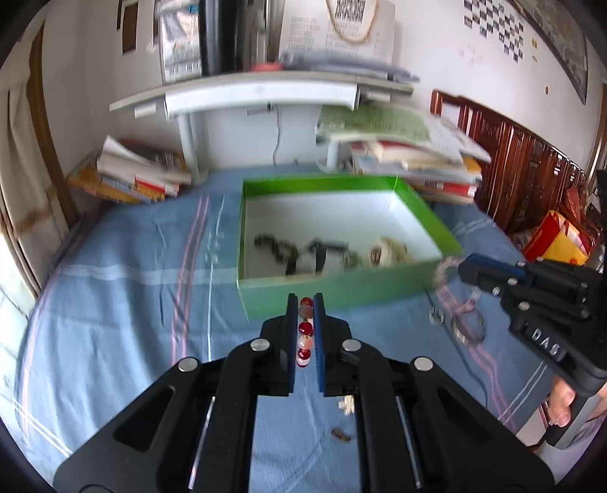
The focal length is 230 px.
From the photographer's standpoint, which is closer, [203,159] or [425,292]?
[425,292]

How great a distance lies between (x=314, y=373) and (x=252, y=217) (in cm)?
25.1

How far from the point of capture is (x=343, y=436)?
0.529ft

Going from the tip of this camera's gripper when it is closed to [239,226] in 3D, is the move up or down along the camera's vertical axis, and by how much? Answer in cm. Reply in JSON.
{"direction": "up", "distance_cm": 5.2}

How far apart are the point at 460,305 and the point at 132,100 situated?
1.760 feet

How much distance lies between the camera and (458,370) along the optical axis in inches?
7.95

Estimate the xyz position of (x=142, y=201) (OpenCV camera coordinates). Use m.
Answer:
(-0.352, -0.086, 0.417)

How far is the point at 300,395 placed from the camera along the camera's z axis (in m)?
0.195

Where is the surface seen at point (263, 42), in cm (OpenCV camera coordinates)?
(-7.0, -34.9, 29.7)

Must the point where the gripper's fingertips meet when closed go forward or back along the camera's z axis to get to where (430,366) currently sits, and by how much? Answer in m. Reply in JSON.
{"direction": "back", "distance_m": 0.072}

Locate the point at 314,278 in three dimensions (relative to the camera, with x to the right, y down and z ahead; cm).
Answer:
(1.1, 3.5, 21.8)

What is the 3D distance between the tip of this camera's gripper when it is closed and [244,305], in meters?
0.121

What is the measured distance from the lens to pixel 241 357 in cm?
6.8

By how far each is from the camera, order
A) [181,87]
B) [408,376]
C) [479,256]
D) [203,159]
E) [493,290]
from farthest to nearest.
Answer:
[203,159], [181,87], [479,256], [493,290], [408,376]

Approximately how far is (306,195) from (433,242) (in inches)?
8.63

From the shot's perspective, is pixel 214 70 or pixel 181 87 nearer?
pixel 181 87

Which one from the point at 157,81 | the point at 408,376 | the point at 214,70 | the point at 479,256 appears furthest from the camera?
the point at 157,81

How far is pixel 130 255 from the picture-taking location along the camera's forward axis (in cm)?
31.4

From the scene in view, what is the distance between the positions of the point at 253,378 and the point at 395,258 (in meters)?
0.270

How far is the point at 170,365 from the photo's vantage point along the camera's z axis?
0.202 metres

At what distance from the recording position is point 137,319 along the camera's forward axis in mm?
234

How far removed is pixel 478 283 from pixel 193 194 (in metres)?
0.489

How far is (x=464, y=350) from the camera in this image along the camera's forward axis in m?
0.220

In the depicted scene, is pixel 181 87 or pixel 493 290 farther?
pixel 181 87

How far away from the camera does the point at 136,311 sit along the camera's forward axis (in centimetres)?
24.2

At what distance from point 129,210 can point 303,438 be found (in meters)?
0.517

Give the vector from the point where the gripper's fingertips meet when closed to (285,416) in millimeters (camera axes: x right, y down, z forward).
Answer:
(-17, 135, 47)
